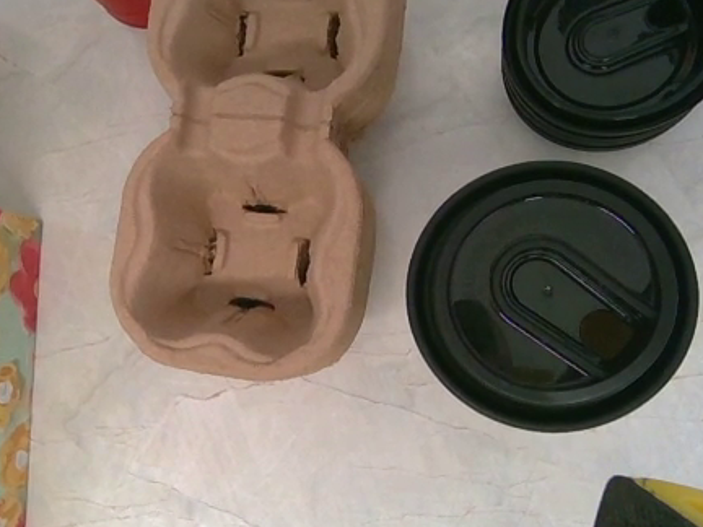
Question: To centre the loose black lids, which direction would be productive to pan, left or right?
Answer: Right

Question: Relative to the loose black lids, does the gripper go toward or away from it when sliding slightly right in the camera's view?
Answer: Toward

Question: If a banner gradually covered the image from the bottom up, which of the loose black lids or the takeout coffee would be hidden first?
Answer: The takeout coffee

Question: Rotating the image by a full turn, which half holds the takeout coffee, left or right?
Answer: Right

Question: After giving the photo a quarter turn to the left, is the gripper below or above the takeout coffee?
Answer: Below

